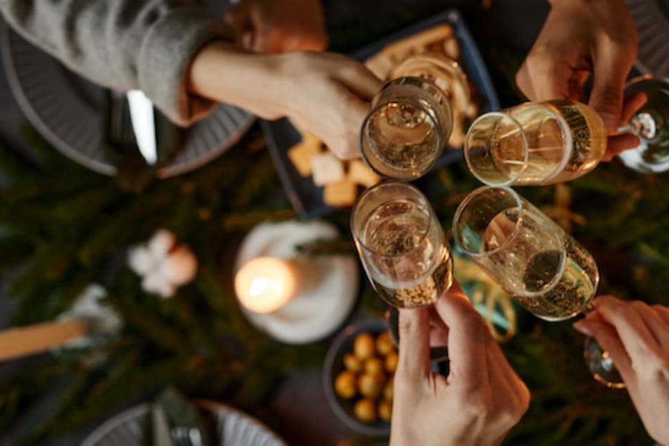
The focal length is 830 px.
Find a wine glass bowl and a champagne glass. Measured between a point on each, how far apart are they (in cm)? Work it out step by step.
Wine glass bowl: at (401, 246), depth ≈ 62.5 cm
Champagne glass: at (576, 137), depth ≈ 57.8 cm
Offset in the image plane ≈ 14.5 cm
Depth offset = 62.5 - 57.8 = 4.7 cm
Straight-line distance = √(offset in the image plane² + depth offset²) = √(14.5² + 4.7²) = 15.2 cm
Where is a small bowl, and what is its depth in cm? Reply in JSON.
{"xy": [338, 367], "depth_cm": 89.0}
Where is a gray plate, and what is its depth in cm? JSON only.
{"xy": [83, 111], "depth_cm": 92.0}
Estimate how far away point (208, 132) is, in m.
0.89
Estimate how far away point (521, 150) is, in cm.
59.3
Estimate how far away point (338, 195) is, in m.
0.86
